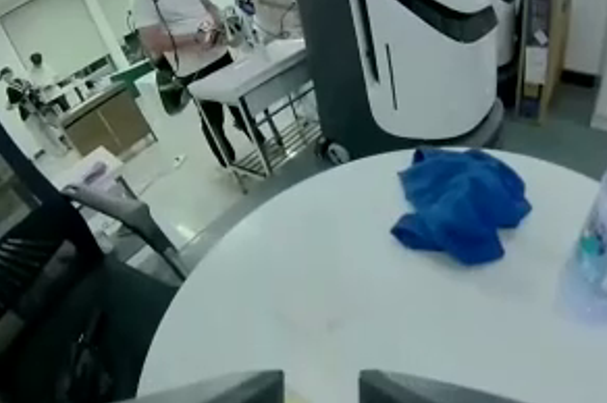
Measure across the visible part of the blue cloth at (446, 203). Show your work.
Actual size ~ 11.2 cm
Endpoints: (404, 198), (526, 215)
Apparent size = sqrt((526 - 404)**2 + (215 - 198)**2) = 123 px
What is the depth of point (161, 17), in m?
1.37
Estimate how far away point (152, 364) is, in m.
0.24
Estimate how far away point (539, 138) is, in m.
1.30
